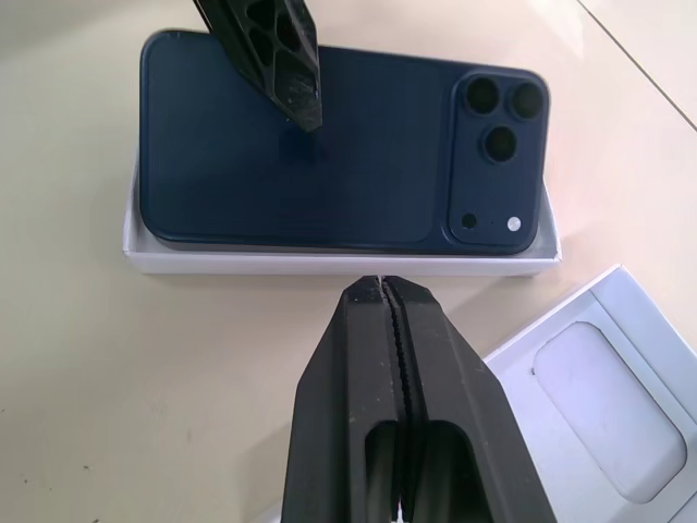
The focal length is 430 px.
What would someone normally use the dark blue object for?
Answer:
Making calls, messaging and taking photos.
Who is nearer to the camera, the surface at (161, 83) or the surface at (609, 484)?
Answer:
The surface at (161, 83)
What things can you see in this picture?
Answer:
A dark blue smartphone resting on a white box, another white box part at the lower right, and black gripper parts over a pale tabletop.
Estimate the camera's range to the point at (610, 409). No need to be exact. Spell it out.
Answer:
One hundred eighty-three millimetres
Relative to the surface at (373, 350), how far back does the surface at (656, 420) sit? No need to be exact. Spell it out.
Answer:
One hundred eighteen millimetres
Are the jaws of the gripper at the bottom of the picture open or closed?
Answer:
The jaws are closed, with their tips pressed together.
What distance is there between the surface at (373, 350) and the point at (610, 409)? No need to be exact. Spell it out.
Answer:
One hundred sixty-nine millimetres
